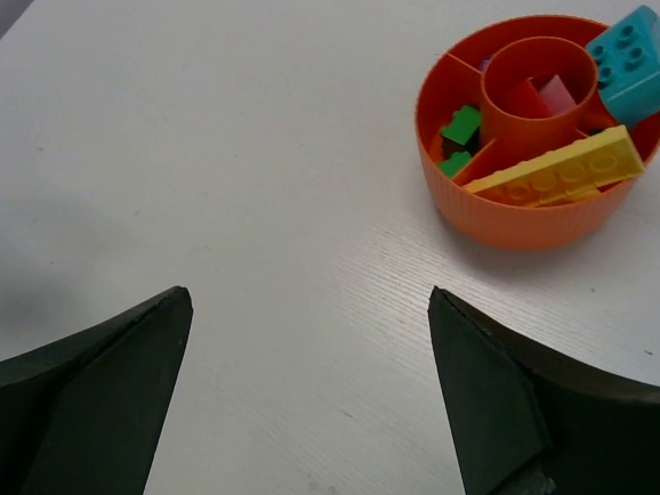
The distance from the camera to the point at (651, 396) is 0.064 m.
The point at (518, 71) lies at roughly 0.283 m from the camera.
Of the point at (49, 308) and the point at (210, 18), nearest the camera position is the point at (49, 308).
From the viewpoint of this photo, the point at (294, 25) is 0.507 m away.
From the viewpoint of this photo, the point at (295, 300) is 0.380 m away.
